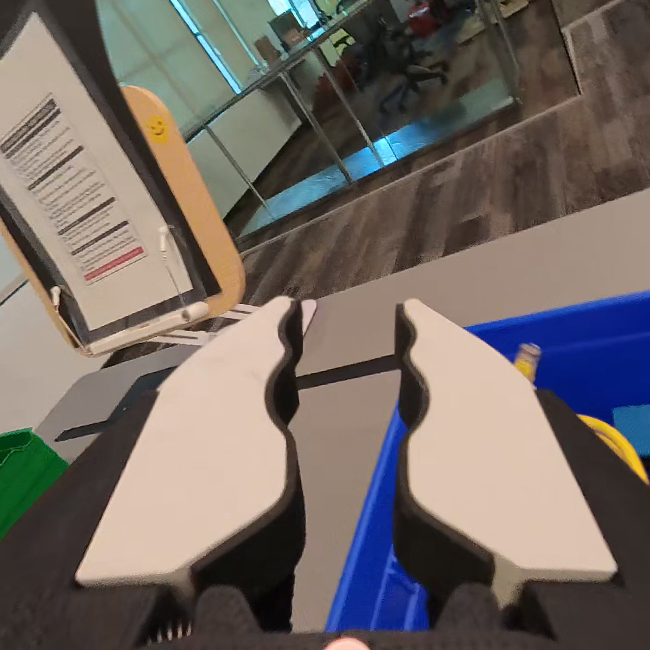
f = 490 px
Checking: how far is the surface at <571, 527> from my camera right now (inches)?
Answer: 2.6 inches
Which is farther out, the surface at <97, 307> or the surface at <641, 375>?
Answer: the surface at <97, 307>
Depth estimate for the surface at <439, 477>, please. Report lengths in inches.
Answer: 3.0 inches
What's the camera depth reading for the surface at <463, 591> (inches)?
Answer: 2.3 inches
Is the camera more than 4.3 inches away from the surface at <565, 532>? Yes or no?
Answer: no
